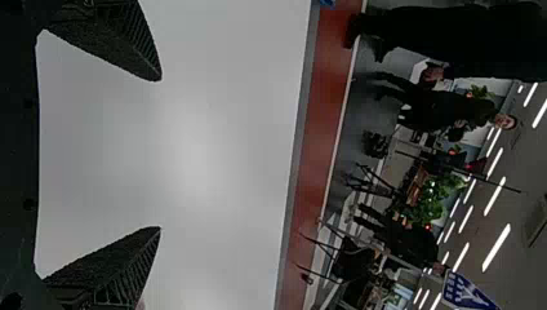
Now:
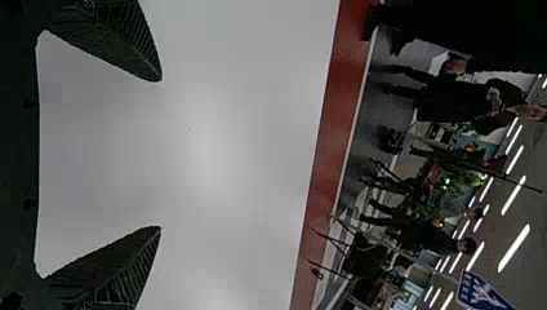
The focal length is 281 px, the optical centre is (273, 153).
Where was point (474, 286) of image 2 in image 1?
[457, 285]
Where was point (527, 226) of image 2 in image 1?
[507, 226]
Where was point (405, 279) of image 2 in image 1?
[395, 282]
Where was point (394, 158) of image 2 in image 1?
[379, 162]
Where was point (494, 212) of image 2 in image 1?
[478, 213]
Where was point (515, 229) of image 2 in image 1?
[497, 229]
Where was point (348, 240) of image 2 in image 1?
[337, 244]
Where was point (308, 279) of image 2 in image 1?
[298, 284]
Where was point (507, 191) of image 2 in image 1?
[489, 193]
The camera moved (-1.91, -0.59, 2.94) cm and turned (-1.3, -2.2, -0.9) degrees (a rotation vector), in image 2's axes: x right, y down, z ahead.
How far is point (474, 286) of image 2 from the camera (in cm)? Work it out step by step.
In image 1: (457, 285)
Lens distortion: small
With the camera's turn undone = (457, 285) rotated by (1.3, 2.2, 0.9) degrees = (469, 284)
Shift in x = 469 - 474 = -5 px, too small to triangulate
Depth ≈ 275.7 cm
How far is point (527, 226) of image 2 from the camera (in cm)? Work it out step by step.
In image 1: (507, 226)
Lens distortion: small
With the camera's turn undone = (507, 226) rotated by (1.3, 2.2, 0.9) degrees = (523, 225)
Shift in x = 523 - 527 = -4 px, too small to triangulate
Depth ≈ 492.3 cm
